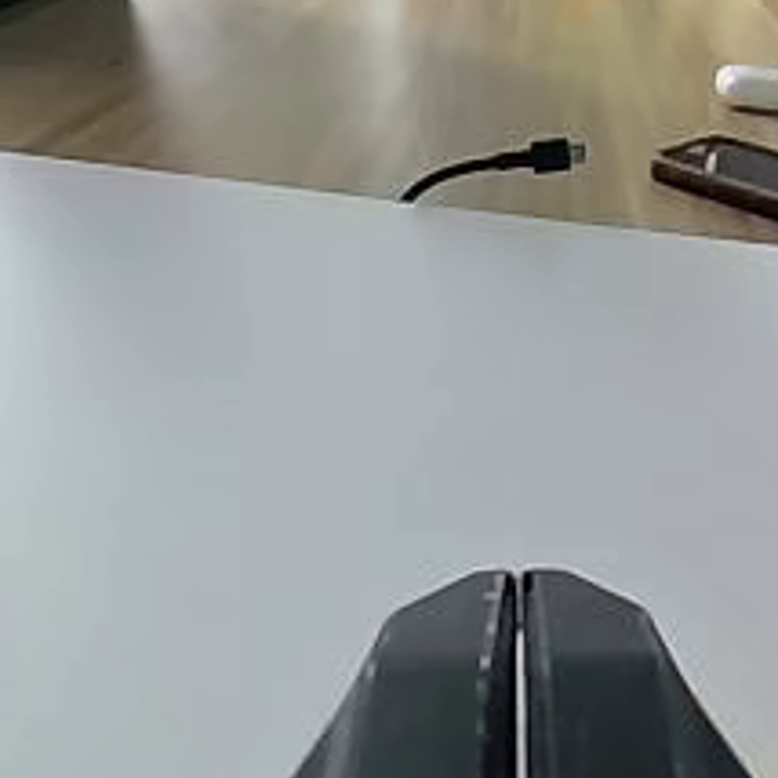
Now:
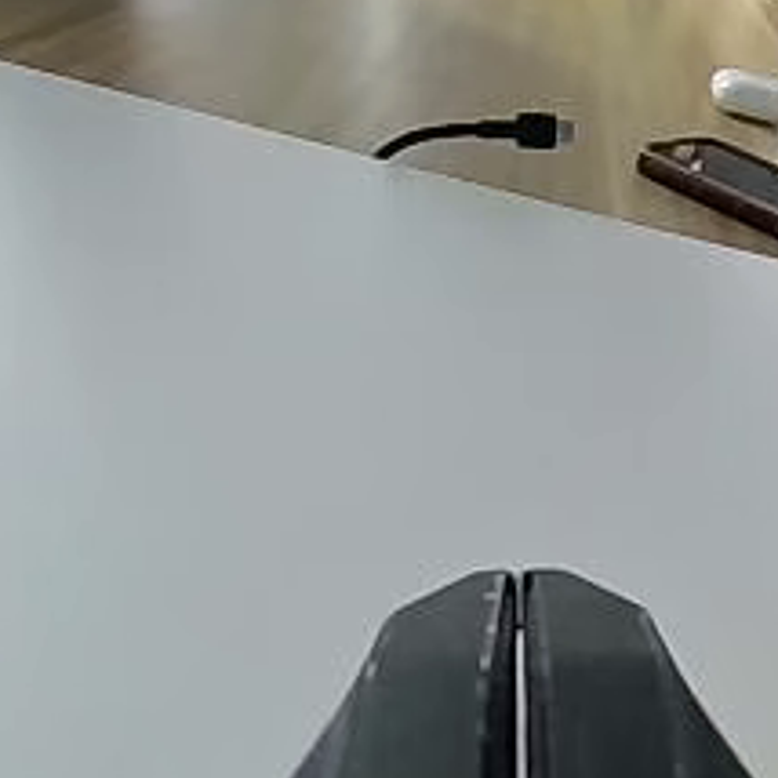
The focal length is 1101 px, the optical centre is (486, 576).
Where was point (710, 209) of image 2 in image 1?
[725, 206]
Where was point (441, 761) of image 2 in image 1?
on the gripper
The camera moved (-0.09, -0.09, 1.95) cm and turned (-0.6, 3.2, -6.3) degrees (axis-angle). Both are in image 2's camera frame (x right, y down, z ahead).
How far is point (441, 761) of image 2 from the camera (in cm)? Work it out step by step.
In image 1: it moves with the camera, so can't triangulate
Depth by eye: about 7.0 cm
